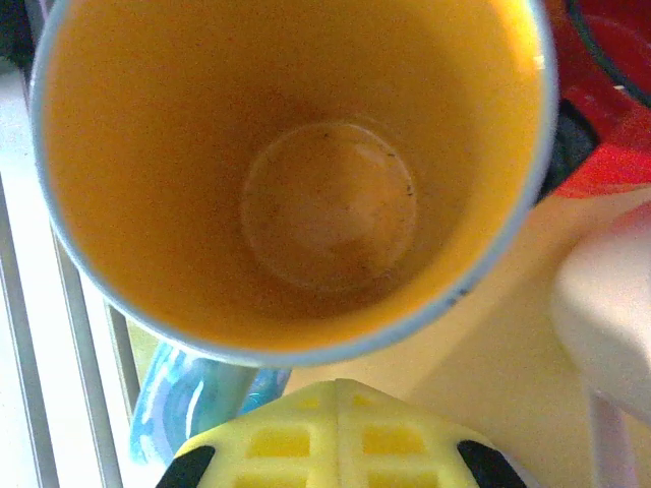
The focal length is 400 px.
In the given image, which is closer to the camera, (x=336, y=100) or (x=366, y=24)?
(x=366, y=24)

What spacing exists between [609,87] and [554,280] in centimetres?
9.1

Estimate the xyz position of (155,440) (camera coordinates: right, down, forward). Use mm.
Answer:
(-36, 41, 82)

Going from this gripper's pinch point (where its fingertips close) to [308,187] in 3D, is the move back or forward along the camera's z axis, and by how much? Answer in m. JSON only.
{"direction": "forward", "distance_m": 0.042}

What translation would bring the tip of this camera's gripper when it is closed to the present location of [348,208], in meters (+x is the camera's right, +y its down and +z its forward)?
(0.005, -0.049, 0.042)

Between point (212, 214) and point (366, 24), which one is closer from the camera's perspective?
point (366, 24)

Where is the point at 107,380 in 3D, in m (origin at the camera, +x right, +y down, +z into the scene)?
(-0.102, 0.063, 0.180)

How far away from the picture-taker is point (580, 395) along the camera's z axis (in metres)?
0.16

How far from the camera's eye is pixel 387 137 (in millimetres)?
126

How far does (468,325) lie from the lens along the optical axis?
16.7 centimetres

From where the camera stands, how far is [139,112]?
0.245 feet

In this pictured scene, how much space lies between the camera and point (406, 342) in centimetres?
16.9

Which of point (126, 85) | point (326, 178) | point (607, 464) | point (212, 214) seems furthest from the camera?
point (607, 464)

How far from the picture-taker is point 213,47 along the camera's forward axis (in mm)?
79

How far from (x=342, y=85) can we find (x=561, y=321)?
11.9cm

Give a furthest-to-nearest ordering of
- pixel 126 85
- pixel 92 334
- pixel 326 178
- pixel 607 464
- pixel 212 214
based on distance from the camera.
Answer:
pixel 92 334
pixel 607 464
pixel 326 178
pixel 212 214
pixel 126 85

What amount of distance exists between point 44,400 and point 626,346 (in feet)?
0.76

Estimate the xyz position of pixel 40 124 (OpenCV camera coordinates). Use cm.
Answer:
(-4.3, -1.8, 5.8)

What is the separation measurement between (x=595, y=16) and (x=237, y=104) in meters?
0.15

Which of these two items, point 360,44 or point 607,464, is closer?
point 360,44

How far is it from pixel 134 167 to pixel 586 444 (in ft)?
0.63

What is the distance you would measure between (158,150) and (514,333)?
151 mm

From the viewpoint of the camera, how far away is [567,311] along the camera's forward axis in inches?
5.55

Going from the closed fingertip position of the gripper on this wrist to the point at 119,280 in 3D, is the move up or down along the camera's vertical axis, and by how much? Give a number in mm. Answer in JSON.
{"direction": "up", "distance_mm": 31}

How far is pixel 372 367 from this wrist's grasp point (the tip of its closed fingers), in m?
0.08

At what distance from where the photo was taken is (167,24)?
69 mm

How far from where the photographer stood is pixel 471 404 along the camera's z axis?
0.539 feet
